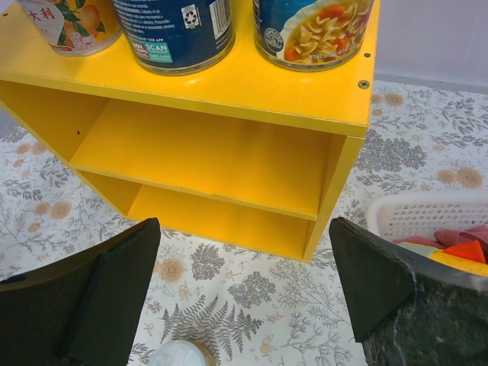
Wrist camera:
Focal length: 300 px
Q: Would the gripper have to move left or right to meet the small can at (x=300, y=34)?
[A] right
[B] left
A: A
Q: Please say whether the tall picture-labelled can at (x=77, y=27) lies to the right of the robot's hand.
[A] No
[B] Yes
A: A
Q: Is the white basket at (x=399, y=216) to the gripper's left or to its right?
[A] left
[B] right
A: B
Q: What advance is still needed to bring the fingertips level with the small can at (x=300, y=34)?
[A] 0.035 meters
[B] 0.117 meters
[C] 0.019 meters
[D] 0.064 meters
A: B
